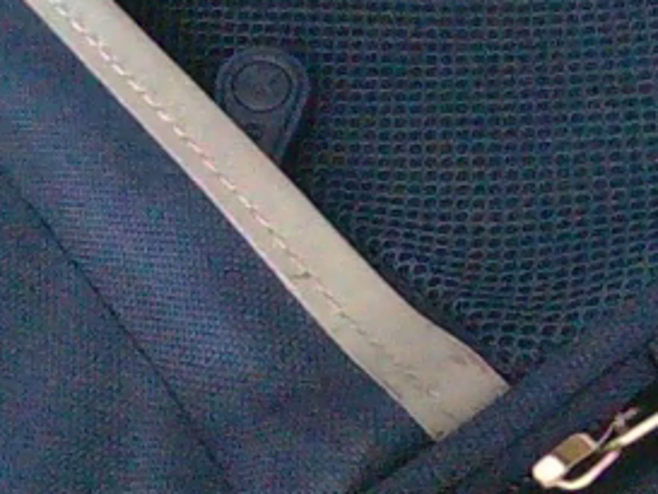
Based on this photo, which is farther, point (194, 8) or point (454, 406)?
point (194, 8)

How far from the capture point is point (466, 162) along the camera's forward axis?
0.121m

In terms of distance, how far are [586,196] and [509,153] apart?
0.011 m

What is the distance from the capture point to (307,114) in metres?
0.128

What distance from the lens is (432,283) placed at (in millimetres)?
117

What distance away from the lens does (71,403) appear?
0.411 ft

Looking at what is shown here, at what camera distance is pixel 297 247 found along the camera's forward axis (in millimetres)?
117

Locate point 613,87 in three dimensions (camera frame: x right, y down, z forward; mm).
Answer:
(36, -20, 118)

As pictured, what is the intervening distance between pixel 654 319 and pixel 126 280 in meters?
0.067

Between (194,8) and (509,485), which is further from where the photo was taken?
(194,8)

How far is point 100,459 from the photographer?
0.121m

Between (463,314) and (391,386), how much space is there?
1.3cm

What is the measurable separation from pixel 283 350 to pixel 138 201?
29mm

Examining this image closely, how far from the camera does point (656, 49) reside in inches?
4.67

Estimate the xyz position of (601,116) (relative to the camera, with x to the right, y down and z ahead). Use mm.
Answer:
(34, -16, 117)

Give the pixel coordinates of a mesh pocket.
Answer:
(596, 51)

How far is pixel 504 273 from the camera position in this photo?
0.375ft
